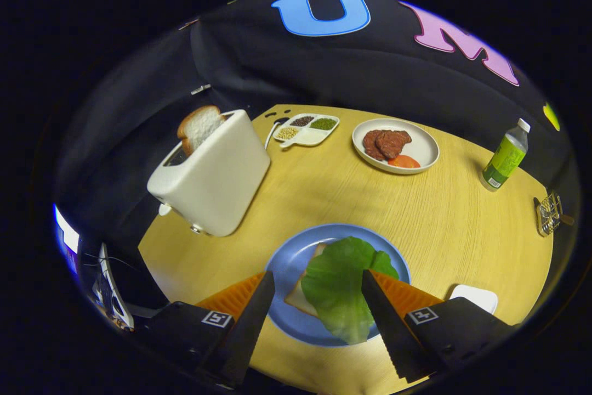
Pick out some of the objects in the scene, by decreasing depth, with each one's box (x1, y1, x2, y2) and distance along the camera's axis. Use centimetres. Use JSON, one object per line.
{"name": "white divided tray", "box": [273, 113, 339, 146], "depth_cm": 41.2}
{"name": "white bowl", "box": [352, 119, 440, 174], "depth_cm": 35.3}
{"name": "brown meat patty", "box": [363, 129, 385, 160], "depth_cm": 35.3}
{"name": "brown meat patty", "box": [375, 131, 412, 160], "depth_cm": 34.1}
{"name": "tomato slice", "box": [388, 155, 420, 168], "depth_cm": 33.0}
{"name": "blue plate", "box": [266, 223, 410, 347], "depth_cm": 23.8}
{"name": "white toaster", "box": [147, 110, 270, 236], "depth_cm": 22.4}
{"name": "bread slice", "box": [284, 243, 327, 317], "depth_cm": 20.2}
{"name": "bread slice", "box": [177, 105, 225, 156], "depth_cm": 19.9}

